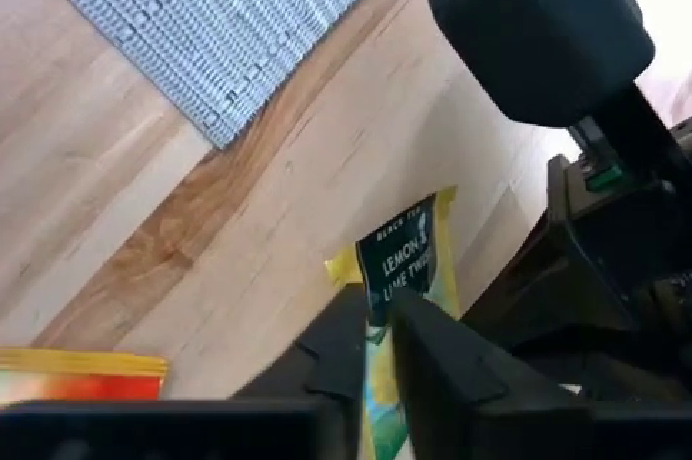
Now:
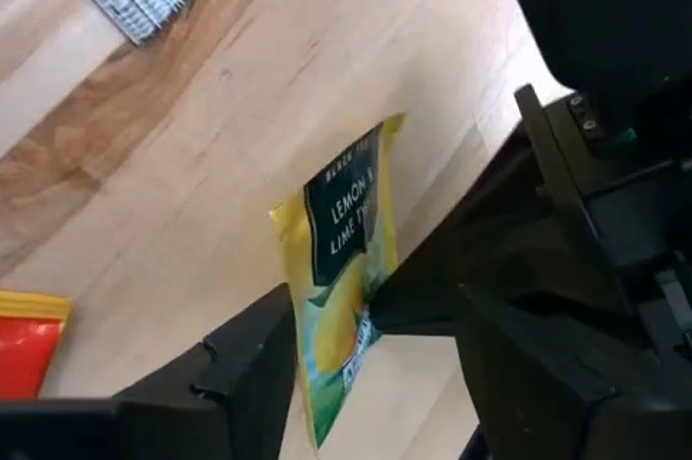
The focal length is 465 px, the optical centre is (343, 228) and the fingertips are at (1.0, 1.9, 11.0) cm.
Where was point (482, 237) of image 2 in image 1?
[524, 284]
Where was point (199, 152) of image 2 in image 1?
[269, 229]
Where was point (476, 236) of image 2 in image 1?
[520, 284]
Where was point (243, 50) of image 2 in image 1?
[303, 144]
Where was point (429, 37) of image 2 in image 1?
[462, 118]
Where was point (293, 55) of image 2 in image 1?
[344, 143]
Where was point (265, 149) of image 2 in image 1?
[323, 222]
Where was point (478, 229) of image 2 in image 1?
[521, 278]
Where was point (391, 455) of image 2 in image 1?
out of view
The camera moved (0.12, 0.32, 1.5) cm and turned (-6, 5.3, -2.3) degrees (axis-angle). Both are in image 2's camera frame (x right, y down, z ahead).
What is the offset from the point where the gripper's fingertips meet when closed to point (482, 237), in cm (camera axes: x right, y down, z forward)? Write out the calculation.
Same point in image 1: (524, 284)
Lens distortion: small
Corrected for the turn = (524, 284) rotated by (6, -5.3, 2.3) degrees = (474, 240)
Shift in x = 474 - 482 = -8 px, too small to triangulate
Depth ~ 10.6 cm
Right of the camera = (x - centre x) * depth / focal length = (482 - 343) * 10.6 / 465 = 3.2 cm
Down from the camera = (y - centre y) * depth / focal length = (237 - 228) * 10.6 / 465 = 0.2 cm
Offset = (right, down, depth) - fingertips = (3.2, 0.2, 10.6) - (1.0, 1.9, 11.0) = (2.2, -1.7, -0.4) cm
Between the fingers? maybe
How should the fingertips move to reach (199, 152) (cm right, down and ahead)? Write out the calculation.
Same point in image 1: (269, 229)
Lens distortion: small
Corrected for the turn = (269, 229) rotated by (6, -5.3, 2.3) degrees = (225, 176)
Shift in x = 225 - 199 = 26 px
Pixels from centre = 225 - 343 = -118 px
Depth = (focal length * move right - pixels from centre * move ahead) / shift = (465 * 0.12 - (-118) * 1.5) / 26 = (55.8 - (-177)) / 26 = 232.8 / 26 = 9.0 cm
Right of the camera = (x - centre x) * depth / focal length = (199 - 343) * 9.0 / 465 = -2.8 cm
Down from the camera = (y - centre y) * depth / focal length = (152 - 228) * 9.0 / 465 = -1.5 cm
Offset = (right, down, depth) - fingertips = (-2.8, -1.5, 9.0) - (1.0, 1.9, 11.0) = (-3.8, -3.4, -2.0) cm
Between the fingers? no
